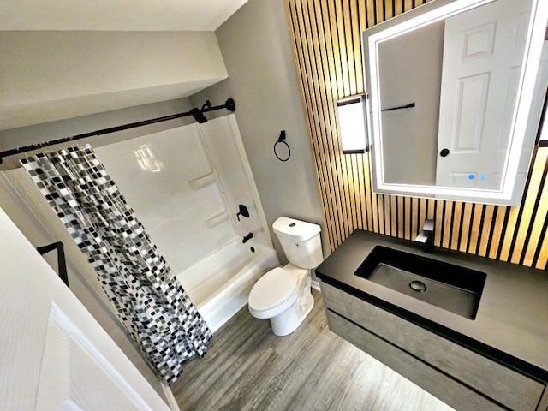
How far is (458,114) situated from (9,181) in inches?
97.9

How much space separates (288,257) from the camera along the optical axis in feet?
6.97

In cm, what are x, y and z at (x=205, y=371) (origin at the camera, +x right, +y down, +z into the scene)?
(-55, 132, 184)

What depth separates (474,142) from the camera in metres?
1.06

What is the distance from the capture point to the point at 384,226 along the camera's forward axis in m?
1.52

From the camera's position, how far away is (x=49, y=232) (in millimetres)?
1537

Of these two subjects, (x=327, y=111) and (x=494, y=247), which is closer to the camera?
(x=494, y=247)

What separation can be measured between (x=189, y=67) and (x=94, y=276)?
65.0 inches

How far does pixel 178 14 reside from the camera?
1.43 meters

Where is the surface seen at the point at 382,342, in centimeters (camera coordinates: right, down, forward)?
(61, 77, 130)

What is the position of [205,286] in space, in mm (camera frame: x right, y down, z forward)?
(-768, 913, 2604)

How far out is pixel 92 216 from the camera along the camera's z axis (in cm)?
145

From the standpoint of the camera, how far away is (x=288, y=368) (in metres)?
1.70

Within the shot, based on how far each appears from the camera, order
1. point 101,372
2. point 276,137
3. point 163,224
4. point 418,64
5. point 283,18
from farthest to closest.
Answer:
1. point 163,224
2. point 276,137
3. point 283,18
4. point 418,64
5. point 101,372

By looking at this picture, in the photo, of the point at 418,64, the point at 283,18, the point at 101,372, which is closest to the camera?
the point at 101,372

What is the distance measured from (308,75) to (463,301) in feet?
4.99

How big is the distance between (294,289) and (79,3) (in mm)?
2118

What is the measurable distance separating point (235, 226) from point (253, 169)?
3.19ft

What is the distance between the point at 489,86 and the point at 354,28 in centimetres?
68

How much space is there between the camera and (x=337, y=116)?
144 cm

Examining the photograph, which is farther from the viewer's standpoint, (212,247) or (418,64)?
(212,247)

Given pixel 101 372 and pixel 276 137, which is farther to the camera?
pixel 276 137

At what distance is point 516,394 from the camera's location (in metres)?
0.87
